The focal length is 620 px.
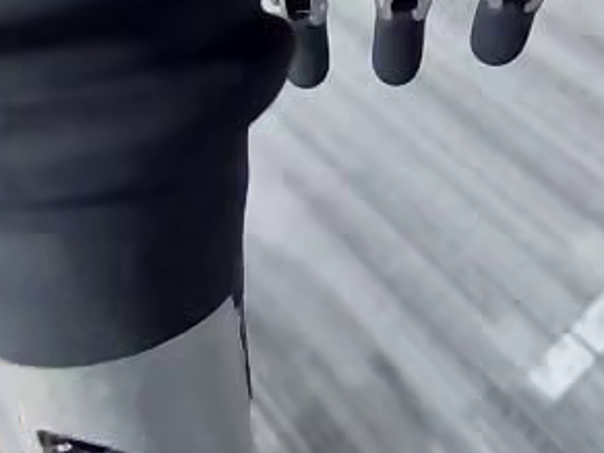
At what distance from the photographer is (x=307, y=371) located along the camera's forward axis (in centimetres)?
70.9

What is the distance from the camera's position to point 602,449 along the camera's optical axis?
1.757 feet

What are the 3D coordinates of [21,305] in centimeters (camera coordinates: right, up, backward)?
(-2.4, -0.7, -5.5)

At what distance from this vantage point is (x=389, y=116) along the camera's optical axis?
0.693 m

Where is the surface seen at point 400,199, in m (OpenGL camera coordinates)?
(0.106, 0.030, -0.673)

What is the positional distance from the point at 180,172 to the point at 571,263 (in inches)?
22.78

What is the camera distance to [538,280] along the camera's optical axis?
1.916 feet

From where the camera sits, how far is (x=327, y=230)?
2.359ft

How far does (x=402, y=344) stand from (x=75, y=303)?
618 mm

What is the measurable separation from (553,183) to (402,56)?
457mm

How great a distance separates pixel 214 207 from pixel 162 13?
18 mm

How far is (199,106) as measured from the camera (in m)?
0.053

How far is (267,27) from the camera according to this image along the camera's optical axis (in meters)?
0.059

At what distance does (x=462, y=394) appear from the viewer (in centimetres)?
60.8

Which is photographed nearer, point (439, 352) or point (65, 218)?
point (65, 218)

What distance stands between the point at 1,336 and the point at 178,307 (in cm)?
1.5

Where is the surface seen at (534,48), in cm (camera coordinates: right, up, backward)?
(23.4, 17.9, -61.8)

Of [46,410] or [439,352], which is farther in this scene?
[439,352]

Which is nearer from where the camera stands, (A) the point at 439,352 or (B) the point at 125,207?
(B) the point at 125,207

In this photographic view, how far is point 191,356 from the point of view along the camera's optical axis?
0.062m
